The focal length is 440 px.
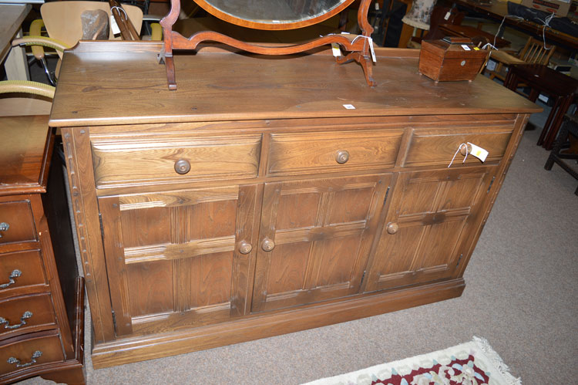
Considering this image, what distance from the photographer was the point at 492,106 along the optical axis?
5.41 feet

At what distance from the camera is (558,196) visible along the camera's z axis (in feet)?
10.7

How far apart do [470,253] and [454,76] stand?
2.76 ft

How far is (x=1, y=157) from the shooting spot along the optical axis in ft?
4.20

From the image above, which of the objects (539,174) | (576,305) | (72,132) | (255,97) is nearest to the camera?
(72,132)

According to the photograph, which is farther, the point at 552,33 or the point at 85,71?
the point at 552,33

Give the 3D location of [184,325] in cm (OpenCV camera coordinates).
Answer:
(-41, 52, 170)

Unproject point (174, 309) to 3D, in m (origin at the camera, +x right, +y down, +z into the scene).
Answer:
(-0.43, 0.44, 1.65)

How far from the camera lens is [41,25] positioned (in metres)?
2.96

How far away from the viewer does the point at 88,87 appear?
135 cm

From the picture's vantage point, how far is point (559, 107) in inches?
147

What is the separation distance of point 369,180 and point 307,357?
79 centimetres

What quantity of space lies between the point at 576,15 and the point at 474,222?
4427 millimetres

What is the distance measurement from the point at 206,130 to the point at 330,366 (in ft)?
3.62

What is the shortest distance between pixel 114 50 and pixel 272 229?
871 mm

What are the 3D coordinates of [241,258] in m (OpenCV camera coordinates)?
(-0.18, 0.24, 1.62)

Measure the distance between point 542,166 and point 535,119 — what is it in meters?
1.09

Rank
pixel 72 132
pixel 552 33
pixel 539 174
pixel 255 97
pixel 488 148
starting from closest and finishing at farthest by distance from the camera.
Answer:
pixel 72 132 < pixel 255 97 < pixel 488 148 < pixel 539 174 < pixel 552 33

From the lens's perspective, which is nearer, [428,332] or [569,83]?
[428,332]

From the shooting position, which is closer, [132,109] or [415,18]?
[132,109]

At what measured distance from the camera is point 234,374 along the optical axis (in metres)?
1.71

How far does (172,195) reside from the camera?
139 centimetres

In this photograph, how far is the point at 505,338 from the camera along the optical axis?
2039 mm
